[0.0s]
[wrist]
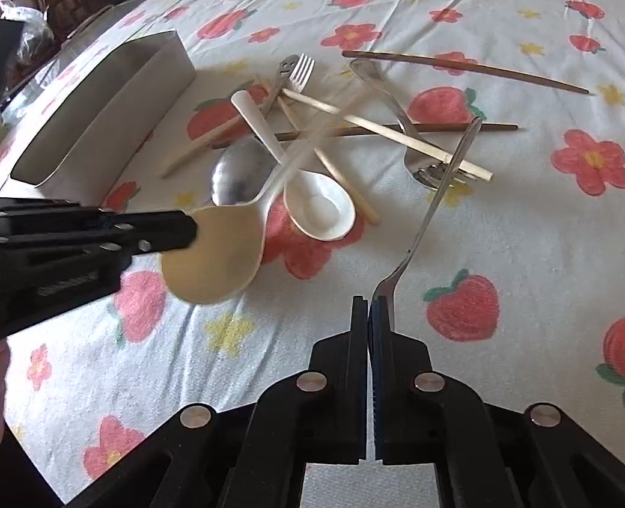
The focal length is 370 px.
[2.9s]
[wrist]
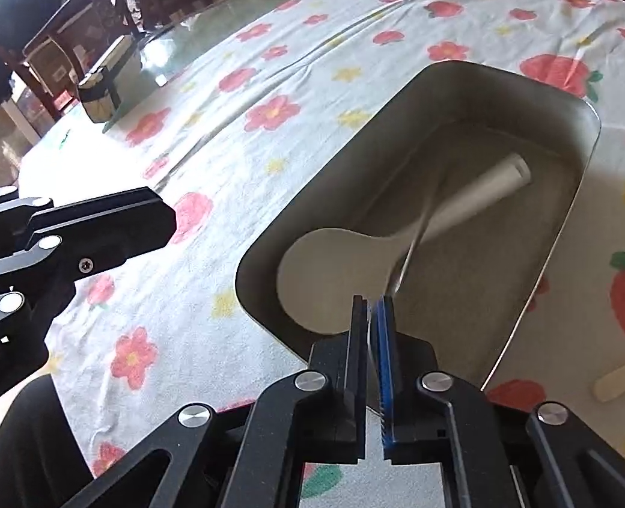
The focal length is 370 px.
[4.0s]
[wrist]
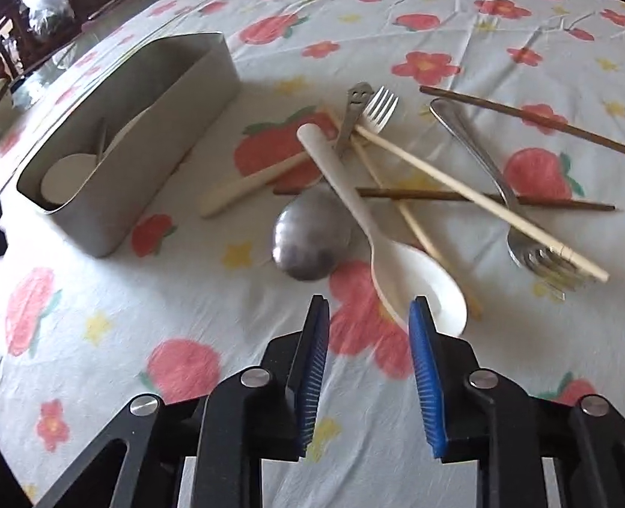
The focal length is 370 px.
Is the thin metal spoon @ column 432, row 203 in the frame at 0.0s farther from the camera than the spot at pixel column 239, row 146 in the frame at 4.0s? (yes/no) no
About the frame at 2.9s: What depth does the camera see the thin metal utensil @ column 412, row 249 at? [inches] 8.1 inches
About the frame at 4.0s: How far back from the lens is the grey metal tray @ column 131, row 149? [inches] 8.8 inches
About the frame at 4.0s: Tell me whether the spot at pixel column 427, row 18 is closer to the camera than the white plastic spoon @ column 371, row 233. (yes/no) no
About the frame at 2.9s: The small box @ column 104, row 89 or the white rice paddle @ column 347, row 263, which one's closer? the white rice paddle
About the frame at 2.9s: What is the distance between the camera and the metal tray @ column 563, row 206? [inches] 7.5 inches
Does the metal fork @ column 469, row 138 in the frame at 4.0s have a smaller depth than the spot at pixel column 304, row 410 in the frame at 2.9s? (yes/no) no
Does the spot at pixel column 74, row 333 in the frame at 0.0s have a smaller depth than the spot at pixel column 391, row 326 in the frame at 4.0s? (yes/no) no
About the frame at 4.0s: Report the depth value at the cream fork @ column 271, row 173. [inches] 9.2 inches
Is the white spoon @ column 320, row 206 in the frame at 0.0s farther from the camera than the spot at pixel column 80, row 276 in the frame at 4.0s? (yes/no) no
